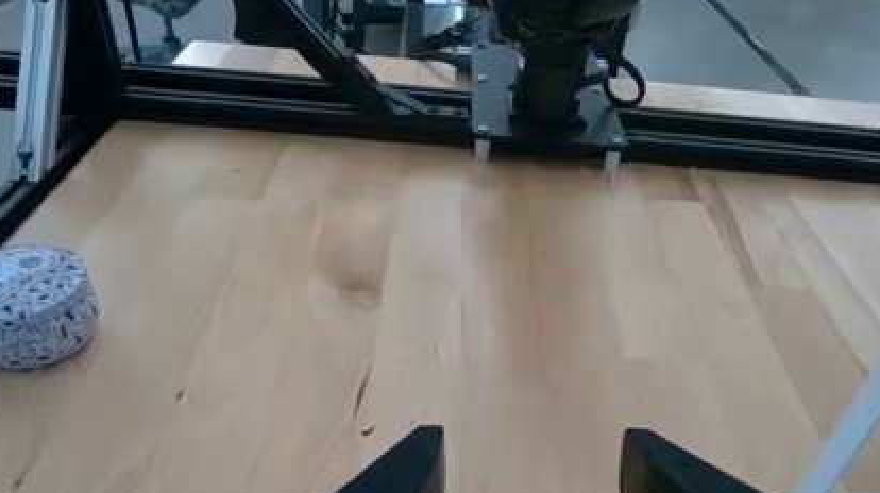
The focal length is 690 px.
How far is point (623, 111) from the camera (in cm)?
60.6
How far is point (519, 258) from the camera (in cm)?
45.5
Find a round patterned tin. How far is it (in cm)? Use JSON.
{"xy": [18, 298], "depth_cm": 31.9}
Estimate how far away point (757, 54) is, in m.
3.42
